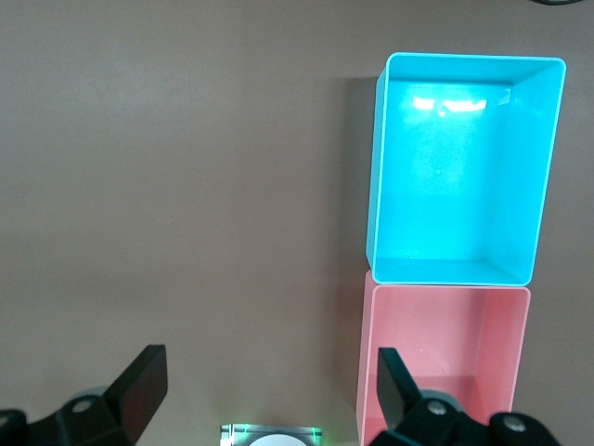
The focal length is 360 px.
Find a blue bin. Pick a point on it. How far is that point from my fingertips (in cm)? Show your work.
Where the fingertips would meet: at (275, 355), depth ≈ 16.4 cm
Blue bin: at (465, 129), depth ≈ 58.2 cm
Ahead = object depth − fingertip depth = 58.2 − 16.4 = 41.8 cm
Right of the fingertips ≈ 28.2 cm
Down from the fingertips ≈ -21.4 cm
Straight-line distance = √(ahead² + right² + down²) = √(41.8² + 28.2² + (-21.4)²) = 54.8 cm
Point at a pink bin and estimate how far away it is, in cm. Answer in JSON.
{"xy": [457, 336], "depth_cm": 65.3}
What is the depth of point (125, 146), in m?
0.583
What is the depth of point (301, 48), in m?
0.556
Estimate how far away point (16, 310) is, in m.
0.635
